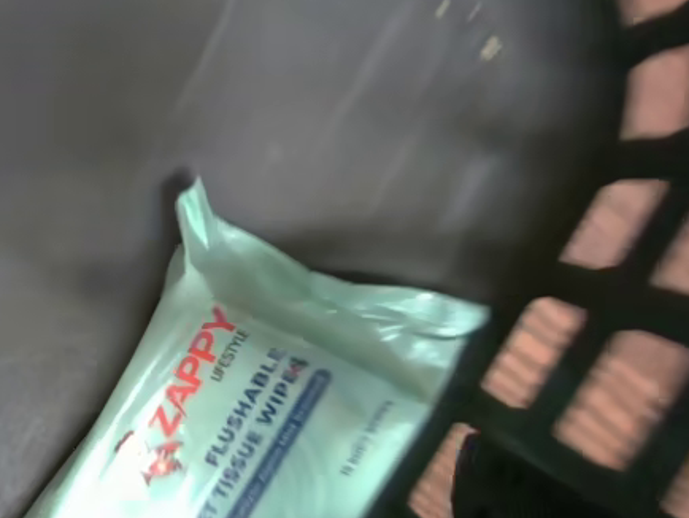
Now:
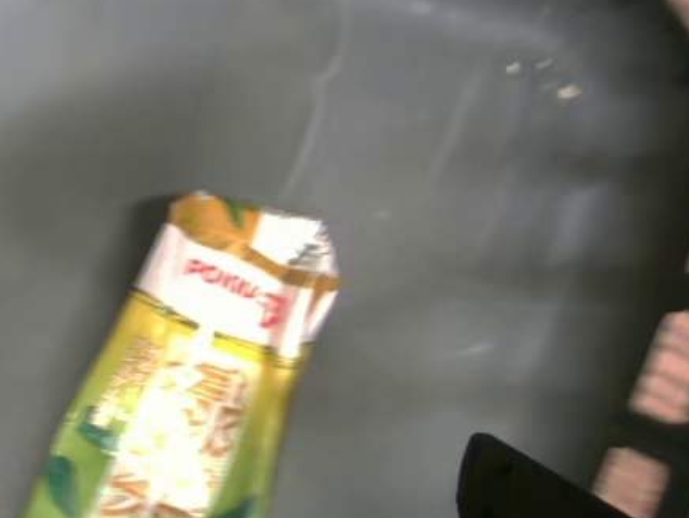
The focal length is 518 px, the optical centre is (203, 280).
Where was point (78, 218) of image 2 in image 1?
out of view
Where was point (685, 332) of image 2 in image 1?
[541, 321]
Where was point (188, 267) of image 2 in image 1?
moved
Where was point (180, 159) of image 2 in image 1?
[47, 48]
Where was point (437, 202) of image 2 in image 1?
[334, 149]
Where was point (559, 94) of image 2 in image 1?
[481, 50]
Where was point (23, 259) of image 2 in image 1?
out of view
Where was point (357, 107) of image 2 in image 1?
[265, 21]
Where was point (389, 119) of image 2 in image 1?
[298, 44]
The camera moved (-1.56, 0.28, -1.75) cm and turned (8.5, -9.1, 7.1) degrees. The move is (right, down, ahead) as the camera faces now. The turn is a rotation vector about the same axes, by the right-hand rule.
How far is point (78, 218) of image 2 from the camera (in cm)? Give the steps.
In image 1: out of view, so can't triangulate
Depth ≈ 15.8 cm
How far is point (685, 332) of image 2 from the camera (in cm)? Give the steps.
In image 1: (541, 321)
Lens distortion: small
Corrected for the turn = (541, 321) rotated by (-8.5, 9.1, -7.1) degrees = (689, 356)
Disparity in y = 356 - 332 = 24 px
Pixels from centre = 356 - 280 = 76 px
Depth = (focal length * move down - pixels from centre * move ahead) / disparity = (518 * 0.28 - 76 * (-1.75)) / 24 = (145.04 - (-133)) / 24 = 278.04 / 24 = 11.6 cm
